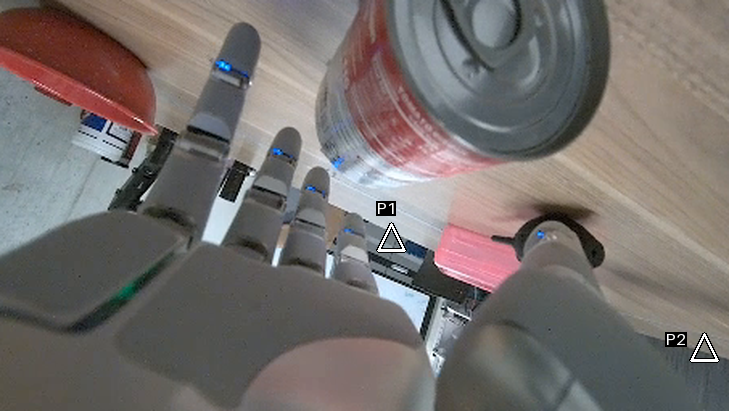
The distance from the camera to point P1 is 107.3 inches.
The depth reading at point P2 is 27.0 inches.
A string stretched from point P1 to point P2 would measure 82.1 inches.
